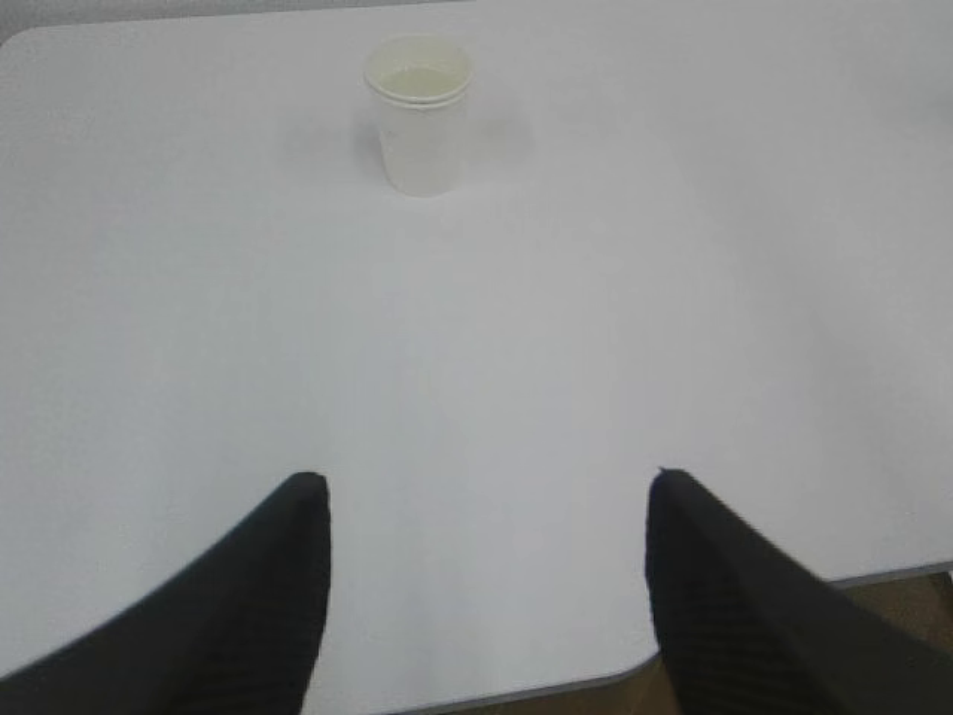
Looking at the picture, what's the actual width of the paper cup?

5.7 centimetres

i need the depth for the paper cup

45.0 centimetres

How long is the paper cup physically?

10.4 centimetres

